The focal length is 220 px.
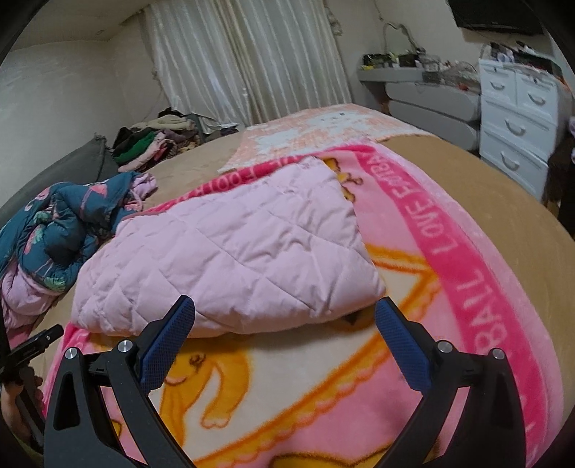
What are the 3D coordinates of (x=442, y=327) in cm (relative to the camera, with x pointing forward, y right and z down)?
(18.2, 16.8, 10.0)

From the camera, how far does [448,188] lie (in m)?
0.36

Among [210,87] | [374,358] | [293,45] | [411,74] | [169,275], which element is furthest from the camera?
[210,87]

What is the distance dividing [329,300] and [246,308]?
0.268ft

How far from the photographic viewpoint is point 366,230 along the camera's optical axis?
13.29 inches

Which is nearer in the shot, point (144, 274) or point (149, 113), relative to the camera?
point (144, 274)

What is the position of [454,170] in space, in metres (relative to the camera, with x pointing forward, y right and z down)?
(0.404, 0.395, -0.152)

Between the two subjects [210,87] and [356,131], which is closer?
[356,131]

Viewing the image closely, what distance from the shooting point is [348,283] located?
20.7cm

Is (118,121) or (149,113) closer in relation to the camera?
(118,121)

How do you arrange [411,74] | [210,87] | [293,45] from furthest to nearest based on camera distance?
[210,87] > [293,45] > [411,74]

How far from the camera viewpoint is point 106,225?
720 millimetres

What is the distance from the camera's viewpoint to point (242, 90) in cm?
209.2

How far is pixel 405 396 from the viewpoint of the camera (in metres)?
0.15

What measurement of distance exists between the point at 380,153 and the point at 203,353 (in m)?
0.57

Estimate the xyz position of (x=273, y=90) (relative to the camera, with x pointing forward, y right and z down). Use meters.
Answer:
(2.196, -0.162, -1.656)

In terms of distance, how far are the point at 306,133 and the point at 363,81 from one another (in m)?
2.03

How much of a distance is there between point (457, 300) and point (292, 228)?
0.22 meters

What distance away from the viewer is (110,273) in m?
0.29

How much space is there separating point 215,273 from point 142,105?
3052 millimetres

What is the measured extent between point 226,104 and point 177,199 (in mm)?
2199

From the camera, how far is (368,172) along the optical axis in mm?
469

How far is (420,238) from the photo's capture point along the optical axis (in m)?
0.29
